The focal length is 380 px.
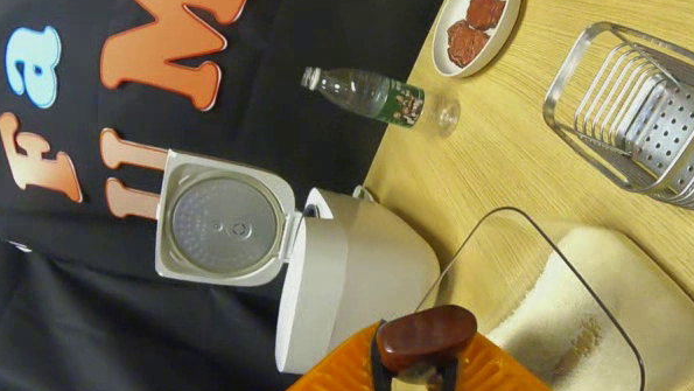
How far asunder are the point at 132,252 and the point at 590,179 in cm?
120.9

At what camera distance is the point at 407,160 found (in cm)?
62.4

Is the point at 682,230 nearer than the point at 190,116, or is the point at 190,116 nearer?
the point at 682,230

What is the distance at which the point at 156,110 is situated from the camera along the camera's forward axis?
754 mm

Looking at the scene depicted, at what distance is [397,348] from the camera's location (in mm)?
102

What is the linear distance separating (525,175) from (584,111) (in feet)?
0.309

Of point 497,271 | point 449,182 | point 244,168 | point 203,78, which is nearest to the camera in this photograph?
point 497,271

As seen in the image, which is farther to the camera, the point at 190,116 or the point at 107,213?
the point at 107,213

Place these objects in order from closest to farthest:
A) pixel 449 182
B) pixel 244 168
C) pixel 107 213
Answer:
pixel 449 182
pixel 244 168
pixel 107 213

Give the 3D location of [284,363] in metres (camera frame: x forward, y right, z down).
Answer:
(0.379, -0.078, 0.215)

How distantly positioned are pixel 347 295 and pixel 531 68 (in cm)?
32.7

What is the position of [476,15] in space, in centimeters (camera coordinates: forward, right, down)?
(43.4, 17.1, -28.0)

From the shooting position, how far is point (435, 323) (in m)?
0.110

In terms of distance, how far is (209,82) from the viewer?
725 mm

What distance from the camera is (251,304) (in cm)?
115.2

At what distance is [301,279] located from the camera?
348 mm

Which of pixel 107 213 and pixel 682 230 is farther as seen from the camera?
pixel 107 213

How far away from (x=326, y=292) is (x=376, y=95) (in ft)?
0.880

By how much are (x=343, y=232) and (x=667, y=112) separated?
301mm

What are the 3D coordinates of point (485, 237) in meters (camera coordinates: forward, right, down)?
(0.364, 0.141, 0.052)

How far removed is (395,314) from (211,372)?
79.7cm

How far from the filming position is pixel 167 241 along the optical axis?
22.13 inches

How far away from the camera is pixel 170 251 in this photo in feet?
1.859
